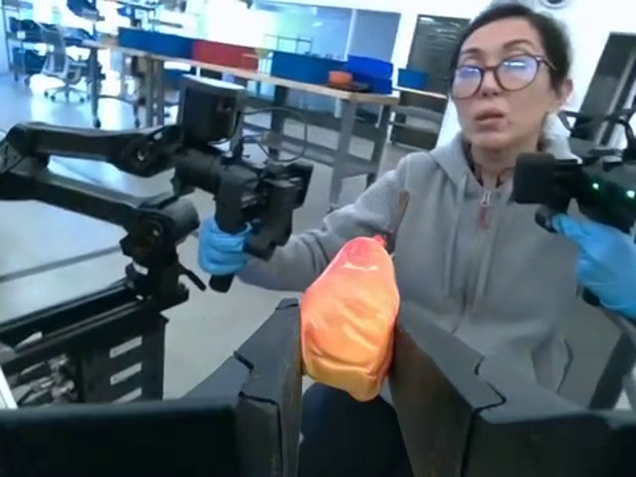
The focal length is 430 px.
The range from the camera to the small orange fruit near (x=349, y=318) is 9 cm.
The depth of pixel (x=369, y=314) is 9 cm.
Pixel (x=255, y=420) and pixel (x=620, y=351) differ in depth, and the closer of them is pixel (x=255, y=420).
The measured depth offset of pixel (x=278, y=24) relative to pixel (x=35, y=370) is 354 cm.
